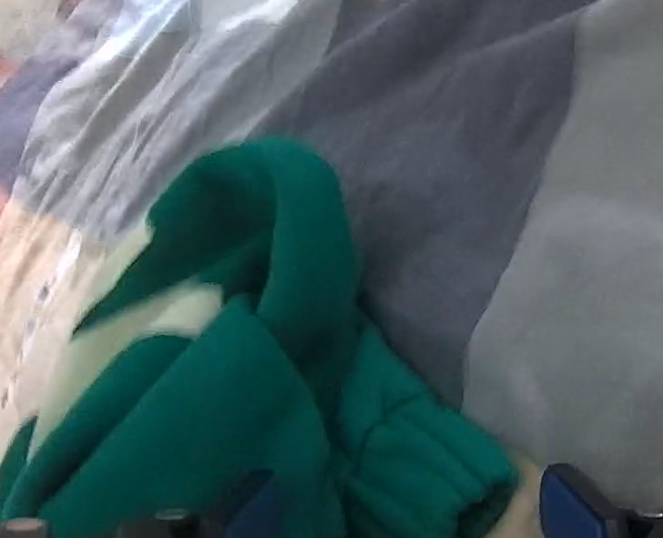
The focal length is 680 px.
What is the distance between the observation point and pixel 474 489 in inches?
5.44

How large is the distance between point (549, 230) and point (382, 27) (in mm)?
125

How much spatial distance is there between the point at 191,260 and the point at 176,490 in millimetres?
72

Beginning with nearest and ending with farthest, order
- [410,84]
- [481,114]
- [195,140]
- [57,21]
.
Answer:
[481,114] → [410,84] → [195,140] → [57,21]

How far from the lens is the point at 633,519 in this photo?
3.59 inches

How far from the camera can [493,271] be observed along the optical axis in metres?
0.167

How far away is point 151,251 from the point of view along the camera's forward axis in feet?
0.619

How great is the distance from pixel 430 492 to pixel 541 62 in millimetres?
121

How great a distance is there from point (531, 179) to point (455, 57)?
0.066 meters

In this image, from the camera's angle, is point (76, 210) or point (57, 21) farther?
point (57, 21)

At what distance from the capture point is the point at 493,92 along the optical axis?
0.628 ft

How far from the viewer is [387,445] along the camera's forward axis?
142 mm

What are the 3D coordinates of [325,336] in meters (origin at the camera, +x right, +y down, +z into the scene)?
(-0.001, 0.016, 0.160)

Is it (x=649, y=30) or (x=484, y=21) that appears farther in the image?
(x=484, y=21)

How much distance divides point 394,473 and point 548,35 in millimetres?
127

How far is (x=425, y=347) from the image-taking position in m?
0.175

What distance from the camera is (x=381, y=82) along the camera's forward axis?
0.239 meters

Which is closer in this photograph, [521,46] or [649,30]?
[649,30]

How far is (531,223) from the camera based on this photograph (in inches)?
6.46

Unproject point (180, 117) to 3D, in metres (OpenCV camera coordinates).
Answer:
(-0.091, -0.091, 0.391)

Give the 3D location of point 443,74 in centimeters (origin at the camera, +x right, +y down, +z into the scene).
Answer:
(3.6, -6.5, 21.5)

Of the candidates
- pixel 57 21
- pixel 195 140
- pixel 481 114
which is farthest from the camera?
pixel 57 21

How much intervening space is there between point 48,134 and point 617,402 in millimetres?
575
